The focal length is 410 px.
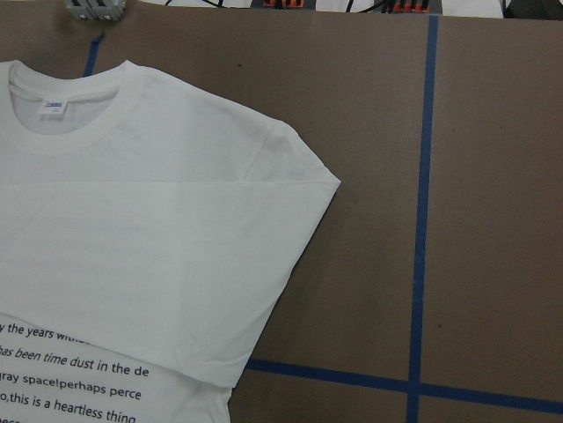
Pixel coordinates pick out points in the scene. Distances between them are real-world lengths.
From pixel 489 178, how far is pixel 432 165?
5.7 cm

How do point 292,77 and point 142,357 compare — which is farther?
point 292,77

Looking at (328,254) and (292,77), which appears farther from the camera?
(292,77)

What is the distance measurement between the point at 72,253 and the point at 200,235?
5.38 inches

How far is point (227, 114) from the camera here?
18.04 inches

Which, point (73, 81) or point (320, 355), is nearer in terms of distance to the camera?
point (320, 355)

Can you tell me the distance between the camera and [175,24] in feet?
1.631

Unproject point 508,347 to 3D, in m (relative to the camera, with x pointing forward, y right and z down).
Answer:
(0.367, 0.204, 0.124)

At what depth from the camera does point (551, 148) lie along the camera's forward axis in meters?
0.414

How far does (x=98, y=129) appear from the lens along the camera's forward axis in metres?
0.469

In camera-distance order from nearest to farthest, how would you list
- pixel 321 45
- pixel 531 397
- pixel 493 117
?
pixel 531 397, pixel 493 117, pixel 321 45

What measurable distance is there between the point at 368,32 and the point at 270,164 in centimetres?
19.5

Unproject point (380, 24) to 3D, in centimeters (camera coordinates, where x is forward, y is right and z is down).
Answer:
(47.1, 11.3, -21.5)

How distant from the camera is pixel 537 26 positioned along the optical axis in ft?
1.480

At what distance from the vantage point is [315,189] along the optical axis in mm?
425

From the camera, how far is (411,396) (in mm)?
364

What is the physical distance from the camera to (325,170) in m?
0.430

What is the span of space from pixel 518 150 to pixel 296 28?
27.9 centimetres

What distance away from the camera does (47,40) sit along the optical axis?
1.670ft

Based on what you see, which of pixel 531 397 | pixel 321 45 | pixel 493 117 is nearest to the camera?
pixel 531 397

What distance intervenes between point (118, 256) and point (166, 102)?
7.18 inches

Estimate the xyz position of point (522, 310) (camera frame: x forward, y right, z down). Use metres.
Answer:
(0.375, 0.222, 0.093)

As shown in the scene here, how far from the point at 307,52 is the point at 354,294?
278 mm
